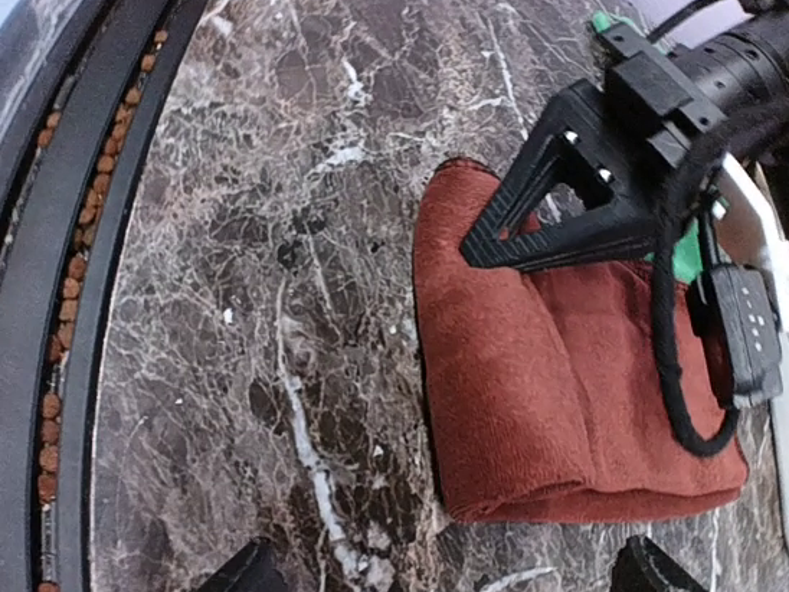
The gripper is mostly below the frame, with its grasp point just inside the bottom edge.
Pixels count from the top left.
sideways offset of the cloth at pixel (x=552, y=431) from fingertips: right: 32 mm
TCP to the cloth at pixel (x=552, y=431) along tool axis: 58 mm
